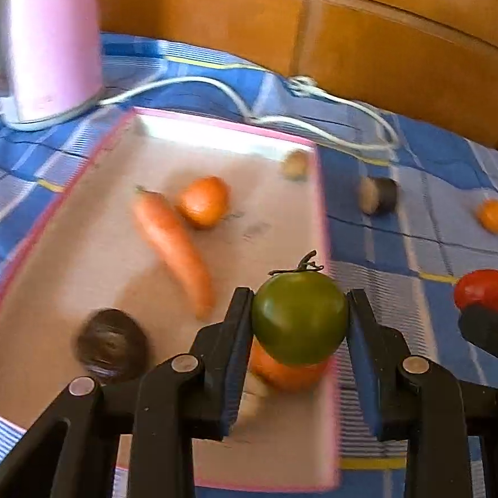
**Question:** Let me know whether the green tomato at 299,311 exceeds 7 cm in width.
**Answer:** no

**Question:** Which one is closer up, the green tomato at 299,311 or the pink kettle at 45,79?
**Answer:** the green tomato

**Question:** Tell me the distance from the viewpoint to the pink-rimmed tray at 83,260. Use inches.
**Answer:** 7.9 in

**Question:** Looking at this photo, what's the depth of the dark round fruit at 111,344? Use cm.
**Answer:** 14.5 cm

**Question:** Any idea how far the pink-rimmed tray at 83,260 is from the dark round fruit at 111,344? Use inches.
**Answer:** 3.2 in

